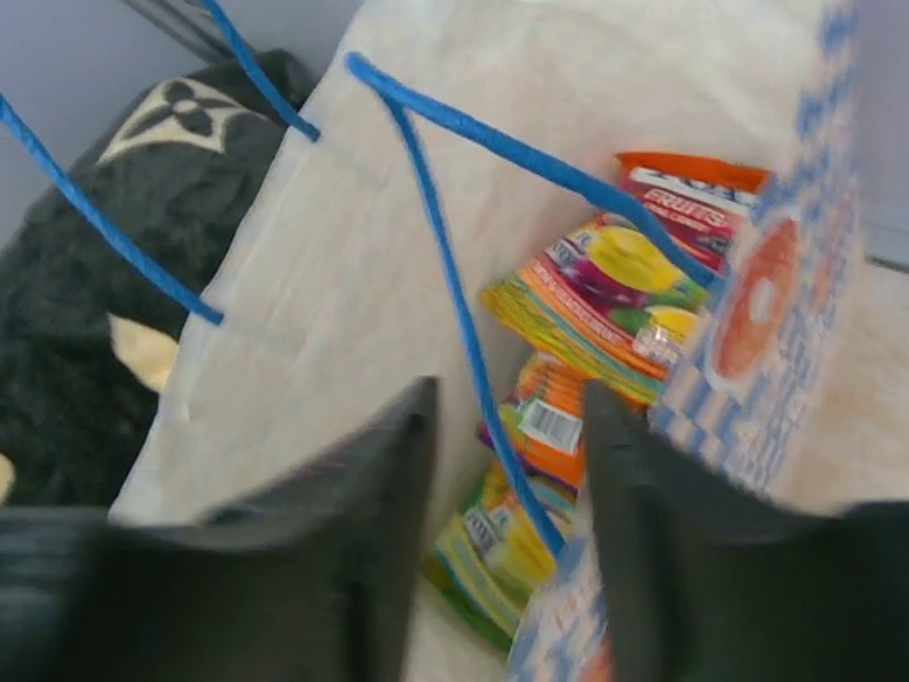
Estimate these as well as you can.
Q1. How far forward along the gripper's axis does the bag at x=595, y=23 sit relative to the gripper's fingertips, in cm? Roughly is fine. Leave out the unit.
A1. 20

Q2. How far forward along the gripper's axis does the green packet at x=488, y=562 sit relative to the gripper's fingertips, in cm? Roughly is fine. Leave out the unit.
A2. 3

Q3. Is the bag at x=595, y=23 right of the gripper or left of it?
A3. right

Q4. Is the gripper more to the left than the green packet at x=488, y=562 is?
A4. No.

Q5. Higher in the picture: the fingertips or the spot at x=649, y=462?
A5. The fingertips.

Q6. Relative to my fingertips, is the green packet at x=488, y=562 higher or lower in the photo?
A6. Lower.

